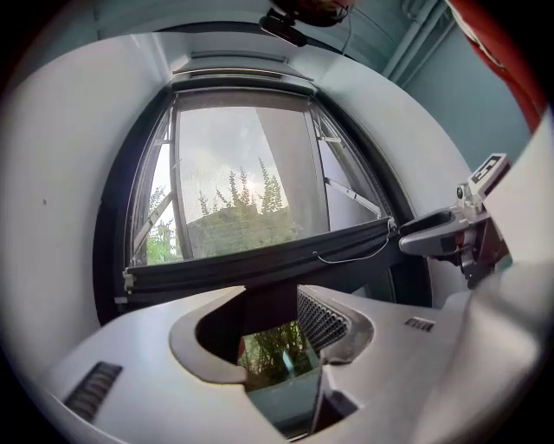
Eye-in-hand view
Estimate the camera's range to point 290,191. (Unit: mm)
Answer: Approx. 613 millimeters
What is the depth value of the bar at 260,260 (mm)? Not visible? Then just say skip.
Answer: Approx. 202 millimeters
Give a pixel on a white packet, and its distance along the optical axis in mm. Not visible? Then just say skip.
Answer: skip
